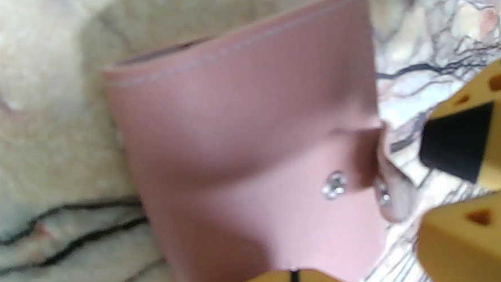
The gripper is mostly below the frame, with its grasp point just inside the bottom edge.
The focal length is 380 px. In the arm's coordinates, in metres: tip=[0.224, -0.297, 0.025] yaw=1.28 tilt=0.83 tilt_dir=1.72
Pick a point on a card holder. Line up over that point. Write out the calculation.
Card holder: at (250, 131)
Where the gripper would land: (275, 270)
Gap right in the picture ~ -0.008 m
Gap up in the picture ~ 0.039 m
Picture right, in the arm's axes = (cos(yaw), sin(yaw)) = (cos(1.28), sin(1.28)) = (0.287, 0.958)
Picture up, in the arm's axes = (-sin(yaw), cos(yaw)) = (-0.958, 0.287)
Move = gap right * picture right + gap up * picture up = -0.008 * (0.287, 0.958) + 0.039 * (-0.958, 0.287) = (-0.040, 0.004) m
Target = tip + move = (0.224, -0.297) + (-0.040, 0.004) = (0.184, -0.293) m
Length of the move = sqrt((-0.040)**2 + 0.004**2) = 0.040 m
Lined up before the move (within 0.02 m)? 0.040 >= 0.02, so no
